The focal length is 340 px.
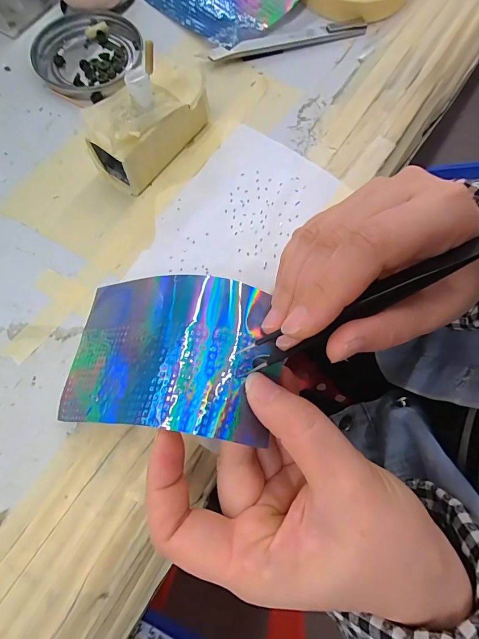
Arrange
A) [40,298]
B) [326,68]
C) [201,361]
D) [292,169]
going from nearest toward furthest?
[201,361], [40,298], [292,169], [326,68]

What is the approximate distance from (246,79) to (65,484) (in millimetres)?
292

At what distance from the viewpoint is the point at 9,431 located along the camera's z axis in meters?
0.188

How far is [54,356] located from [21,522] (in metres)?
0.083

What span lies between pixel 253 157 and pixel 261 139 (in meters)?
0.017

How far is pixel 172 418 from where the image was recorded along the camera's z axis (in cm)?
14.1

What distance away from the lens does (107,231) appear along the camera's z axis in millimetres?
223

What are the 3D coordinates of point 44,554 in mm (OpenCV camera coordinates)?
(-91, 109, 163)

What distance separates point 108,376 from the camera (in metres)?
0.169

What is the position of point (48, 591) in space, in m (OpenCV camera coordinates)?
(-0.087, 0.124, 0.159)

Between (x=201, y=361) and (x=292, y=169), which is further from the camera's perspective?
(x=292, y=169)

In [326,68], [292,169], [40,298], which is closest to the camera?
[40,298]

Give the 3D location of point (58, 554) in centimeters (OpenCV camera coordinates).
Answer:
(-8.4, 11.0, 16.3)

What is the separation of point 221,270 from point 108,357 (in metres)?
0.083

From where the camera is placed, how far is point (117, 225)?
0.225 metres

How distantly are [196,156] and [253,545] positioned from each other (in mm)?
229

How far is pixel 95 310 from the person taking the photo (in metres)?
0.204

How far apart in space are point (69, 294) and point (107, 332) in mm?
47

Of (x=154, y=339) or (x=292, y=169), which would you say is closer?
(x=154, y=339)

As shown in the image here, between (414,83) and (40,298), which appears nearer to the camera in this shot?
(40,298)

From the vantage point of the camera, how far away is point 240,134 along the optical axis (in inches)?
9.64

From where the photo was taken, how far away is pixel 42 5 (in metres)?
0.284

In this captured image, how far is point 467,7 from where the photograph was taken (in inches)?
10.73
